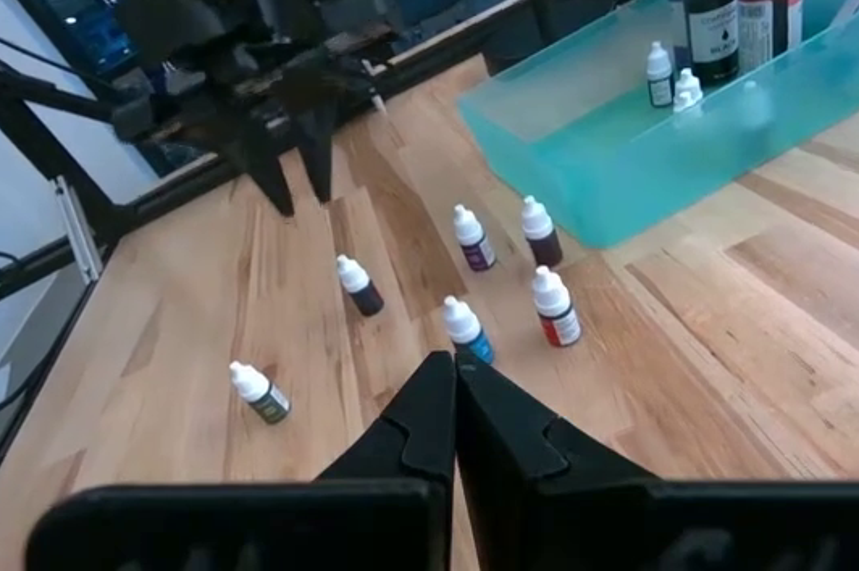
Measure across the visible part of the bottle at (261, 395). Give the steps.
Real size ≈ 4.8 cm
Edge pixels: (230, 364), (283, 417)
Size in pixels = sqrt((283 - 230)^2 + (417 - 364)^2) = 75 px
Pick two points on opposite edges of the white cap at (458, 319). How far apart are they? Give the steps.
Real size ≈ 2.7 cm
Edge pixels: (444, 298), (472, 340)
Size in pixels = sqrt((472 - 444)^2 + (340 - 298)^2) = 50 px
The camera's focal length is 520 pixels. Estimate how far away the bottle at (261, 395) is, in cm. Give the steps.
Distance = focal length * real size / size in pixels = 520 * 4.8 / 75 = 33.3 cm
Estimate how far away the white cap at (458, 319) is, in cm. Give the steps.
Distance = focal length * real size / size in pixels = 520 * 2.7 / 50 = 28.1 cm
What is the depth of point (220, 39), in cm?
27.5
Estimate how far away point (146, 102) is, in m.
0.30
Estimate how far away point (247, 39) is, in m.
0.28
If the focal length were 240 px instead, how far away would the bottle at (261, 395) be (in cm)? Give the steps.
Distance = focal length * real size / size in pixels = 240 * 4.8 / 75 = 15.4 cm
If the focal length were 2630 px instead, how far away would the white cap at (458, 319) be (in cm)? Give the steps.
Distance = focal length * real size / size in pixels = 2630 * 2.7 / 50 = 142.0 cm
